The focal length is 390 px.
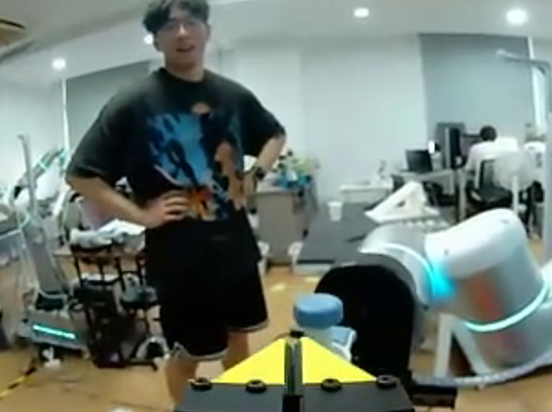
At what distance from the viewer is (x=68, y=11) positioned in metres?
2.911

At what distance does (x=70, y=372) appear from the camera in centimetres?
193.8

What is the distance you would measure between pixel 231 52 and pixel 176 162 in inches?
164.80

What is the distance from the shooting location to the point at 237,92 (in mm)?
1132

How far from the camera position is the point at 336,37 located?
463.8 centimetres

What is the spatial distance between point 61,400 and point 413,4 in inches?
170.76

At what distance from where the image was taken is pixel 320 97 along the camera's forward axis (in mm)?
4792

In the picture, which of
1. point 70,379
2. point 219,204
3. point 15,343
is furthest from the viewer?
point 15,343

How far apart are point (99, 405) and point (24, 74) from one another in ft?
15.125

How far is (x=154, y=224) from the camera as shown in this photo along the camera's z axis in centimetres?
105.1

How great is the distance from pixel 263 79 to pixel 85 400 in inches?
163.41

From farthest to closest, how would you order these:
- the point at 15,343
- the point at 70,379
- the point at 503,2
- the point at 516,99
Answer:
the point at 516,99 → the point at 503,2 → the point at 15,343 → the point at 70,379

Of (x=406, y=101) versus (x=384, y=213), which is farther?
(x=406, y=101)

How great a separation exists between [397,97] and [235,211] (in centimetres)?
417.5

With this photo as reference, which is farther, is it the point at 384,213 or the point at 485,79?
the point at 485,79

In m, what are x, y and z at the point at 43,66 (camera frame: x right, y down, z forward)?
(-3.065, -1.794, 4.204)

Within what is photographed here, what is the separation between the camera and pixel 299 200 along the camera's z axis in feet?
12.009

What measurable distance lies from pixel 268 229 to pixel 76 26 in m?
2.905

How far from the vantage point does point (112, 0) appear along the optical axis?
2.930 metres

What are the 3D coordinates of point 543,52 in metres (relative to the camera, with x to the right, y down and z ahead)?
(3.801, -2.185, 4.275)

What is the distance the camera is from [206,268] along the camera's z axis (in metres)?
1.091

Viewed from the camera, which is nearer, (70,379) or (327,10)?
(70,379)

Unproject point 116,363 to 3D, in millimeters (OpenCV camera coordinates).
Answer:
(-947, 934, 2037)
